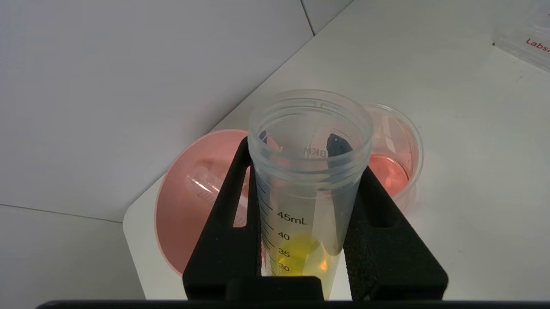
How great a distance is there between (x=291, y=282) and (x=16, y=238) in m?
0.417

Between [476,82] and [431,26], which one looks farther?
[431,26]

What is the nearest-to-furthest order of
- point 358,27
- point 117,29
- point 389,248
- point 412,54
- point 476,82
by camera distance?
point 389,248
point 117,29
point 476,82
point 412,54
point 358,27

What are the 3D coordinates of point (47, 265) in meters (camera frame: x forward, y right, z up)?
(0.387, -0.317, -0.160)

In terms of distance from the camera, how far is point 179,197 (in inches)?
12.30

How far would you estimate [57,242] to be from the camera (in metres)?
0.372

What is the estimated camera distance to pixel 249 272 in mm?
65

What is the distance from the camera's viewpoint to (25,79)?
23.2 centimetres

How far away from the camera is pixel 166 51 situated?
28.4cm

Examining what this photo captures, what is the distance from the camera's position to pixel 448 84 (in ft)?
0.960

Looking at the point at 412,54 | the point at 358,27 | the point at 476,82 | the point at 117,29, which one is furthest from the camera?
the point at 358,27

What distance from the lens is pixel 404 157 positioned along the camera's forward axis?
0.917 ft

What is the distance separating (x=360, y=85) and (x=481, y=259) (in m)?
0.211

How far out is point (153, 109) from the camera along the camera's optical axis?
321mm

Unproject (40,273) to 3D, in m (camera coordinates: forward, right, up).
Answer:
(0.391, -0.329, -0.172)

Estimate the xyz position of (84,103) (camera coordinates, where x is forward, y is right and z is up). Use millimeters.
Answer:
(272, -186, 48)

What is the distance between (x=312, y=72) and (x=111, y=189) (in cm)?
30.8

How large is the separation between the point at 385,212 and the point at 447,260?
21.6 cm

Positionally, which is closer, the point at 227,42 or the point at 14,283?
the point at 227,42

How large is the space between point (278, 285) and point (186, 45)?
0.287 meters

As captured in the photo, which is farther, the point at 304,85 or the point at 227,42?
the point at 304,85

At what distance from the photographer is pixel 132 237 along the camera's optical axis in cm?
39.1

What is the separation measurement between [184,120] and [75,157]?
12.6 centimetres
